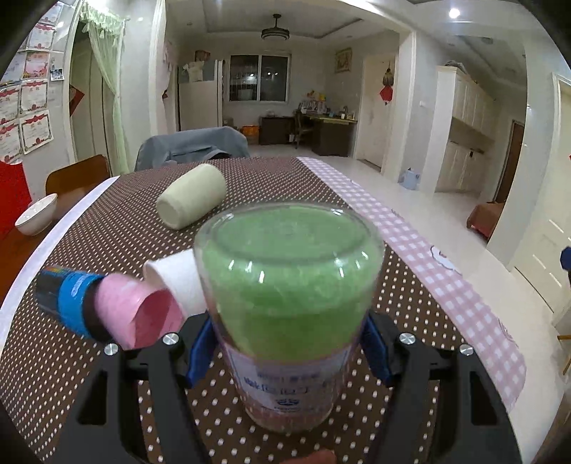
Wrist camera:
A straight line from the surface at (378, 87) to the surface at (196, 347) would be four hundred thirteen centimetres long.
Weighing the surface at (235, 280) against the surface at (461, 147) for camera distance, the nearer is the surface at (235, 280).
Comparing the surface at (401, 94) and the surface at (198, 399), the smaller distance from the camera belongs to the surface at (198, 399).
